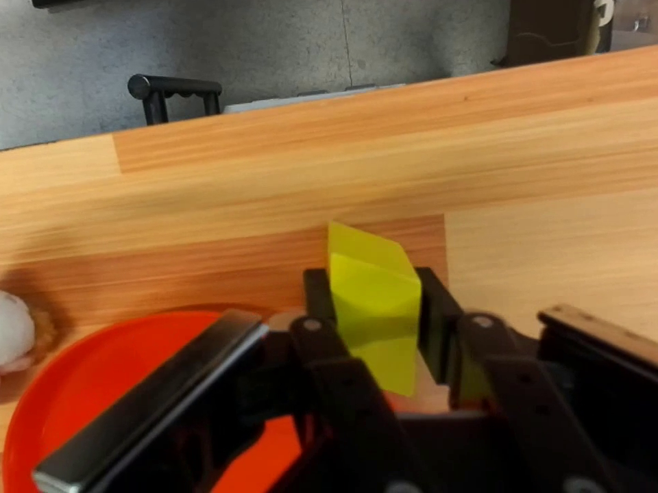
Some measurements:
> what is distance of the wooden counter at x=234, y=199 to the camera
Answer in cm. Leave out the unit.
19.0
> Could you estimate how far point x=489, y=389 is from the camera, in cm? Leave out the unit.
9.7
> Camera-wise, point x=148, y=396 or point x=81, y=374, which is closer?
point x=148, y=396
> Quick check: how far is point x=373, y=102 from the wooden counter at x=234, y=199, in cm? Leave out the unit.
6.2
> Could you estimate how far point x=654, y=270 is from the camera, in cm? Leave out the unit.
19.1
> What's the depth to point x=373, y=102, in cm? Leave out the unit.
18.0
